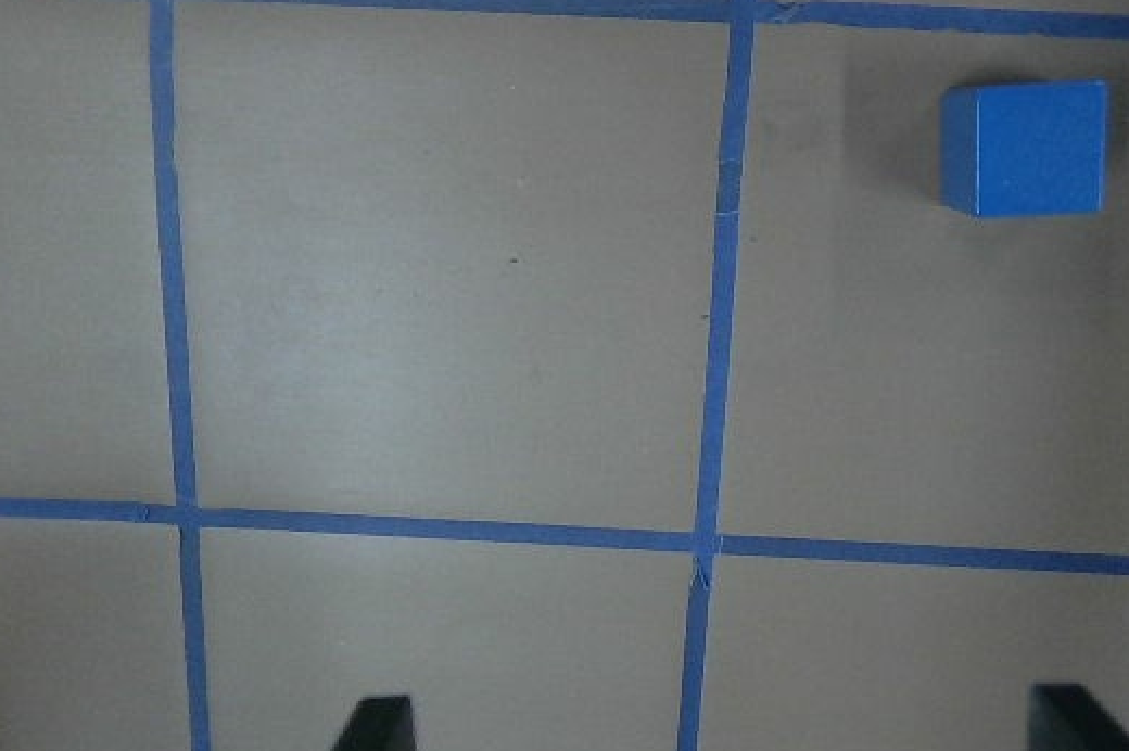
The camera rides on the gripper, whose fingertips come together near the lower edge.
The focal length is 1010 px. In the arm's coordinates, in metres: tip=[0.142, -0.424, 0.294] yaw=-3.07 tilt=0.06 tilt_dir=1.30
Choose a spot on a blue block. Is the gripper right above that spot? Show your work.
Blue block: at (1019, 144)
Spot straight below the gripper: (685, 374)
Offset right in the image ~ 0.125 m
Offset up in the image ~ 0.096 m
Image right, in the arm's axes = (cos(yaw), sin(yaw)) = (cos(-3.07), sin(-3.07)) = (-0.997, -0.072)
Image up, in the arm's axes = (-sin(yaw), cos(yaw)) = (0.072, -0.997)
Move = offset right * image right + offset up * image up = 0.125 * (-0.997, -0.072) + 0.096 * (0.072, -0.997) = (-0.118, -0.105) m
Target = tip + move = (0.142, -0.424) + (-0.118, -0.105) = (0.024, -0.529) m
Distance to move = sqrt((-0.118)**2 + (-0.105)**2) = 0.158 m
Lined up (within 0.02 m)? 0.158 >= 0.02, so no
